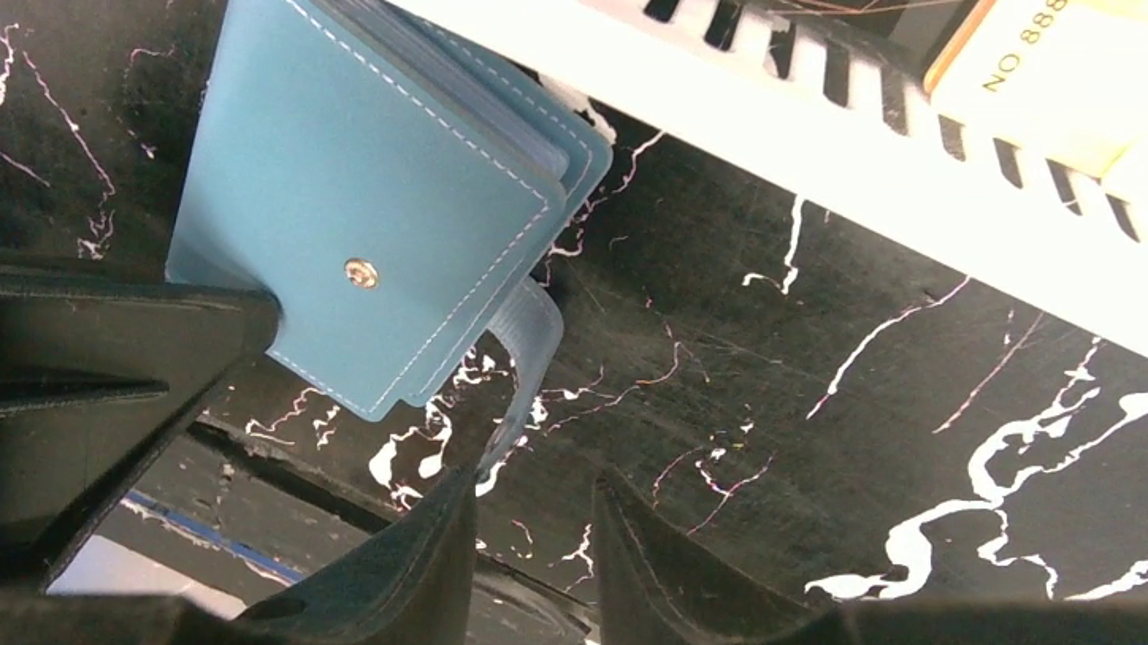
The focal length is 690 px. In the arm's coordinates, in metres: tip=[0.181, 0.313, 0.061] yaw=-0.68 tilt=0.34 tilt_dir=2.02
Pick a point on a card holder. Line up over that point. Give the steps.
Card holder: at (397, 170)
Spot straight below the gripper: (583, 350)
Gap right in the picture: about -0.034 m
Gap up in the picture: about 0.055 m
Picture right, in the arm's axes = (cos(yaw), sin(yaw)) = (cos(-0.68), sin(-0.68)) = (0.778, -0.629)
Picture up, in the arm's axes = (-sin(yaw), cos(yaw)) = (0.629, 0.778)
Move = gap right * picture right + gap up * picture up = -0.034 * (0.778, -0.629) + 0.055 * (0.629, 0.778) = (0.008, 0.064) m
New position = tip + move = (0.181, 0.313) + (0.008, 0.064) = (0.189, 0.377) m
Length of the move = sqrt(0.008^2 + 0.064^2) = 0.064 m
Already lined up (within 0.02 m)? 0.064 >= 0.02, so no
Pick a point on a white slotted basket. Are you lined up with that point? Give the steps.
White slotted basket: at (1012, 221)
Spot straight below the gripper: (583, 350)
Gap right in the picture: about 0.067 m
Gap up in the picture: about 0.068 m
Picture right, in the arm's axes = (cos(yaw), sin(yaw)) = (cos(-0.68), sin(-0.68)) = (0.778, -0.629)
Picture up, in the arm's axes = (-sin(yaw), cos(yaw)) = (0.629, 0.778)
Move = gap right * picture right + gap up * picture up = 0.067 * (0.778, -0.629) + 0.068 * (0.629, 0.778) = (0.095, 0.011) m
New position = tip + move = (0.181, 0.313) + (0.095, 0.011) = (0.276, 0.324) m
Length of the move = sqrt(0.095^2 + 0.011^2) = 0.096 m
Lined up (within 0.02 m)? 0.096 >= 0.02, so no
